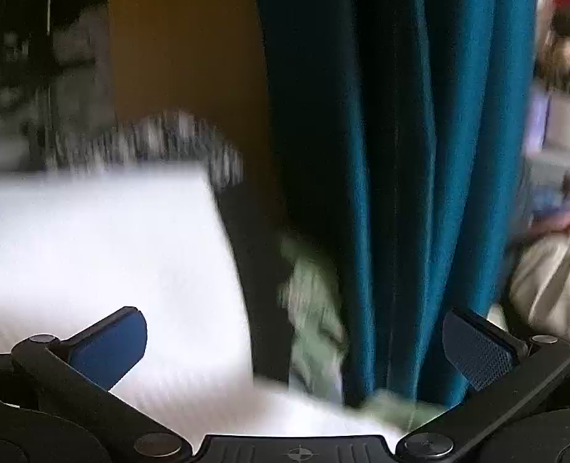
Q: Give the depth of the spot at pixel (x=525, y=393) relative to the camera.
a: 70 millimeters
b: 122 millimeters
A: a: 70 millimeters
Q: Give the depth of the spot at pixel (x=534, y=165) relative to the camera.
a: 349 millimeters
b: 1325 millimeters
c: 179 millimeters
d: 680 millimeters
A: d: 680 millimeters
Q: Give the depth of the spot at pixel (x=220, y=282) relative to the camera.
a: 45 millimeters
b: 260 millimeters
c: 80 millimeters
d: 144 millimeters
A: b: 260 millimeters
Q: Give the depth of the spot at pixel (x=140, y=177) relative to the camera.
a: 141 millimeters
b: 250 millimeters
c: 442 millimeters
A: b: 250 millimeters
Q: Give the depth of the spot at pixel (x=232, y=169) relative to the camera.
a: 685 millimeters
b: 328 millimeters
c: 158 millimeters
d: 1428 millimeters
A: b: 328 millimeters
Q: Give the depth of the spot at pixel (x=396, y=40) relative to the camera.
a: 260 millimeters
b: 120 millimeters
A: a: 260 millimeters
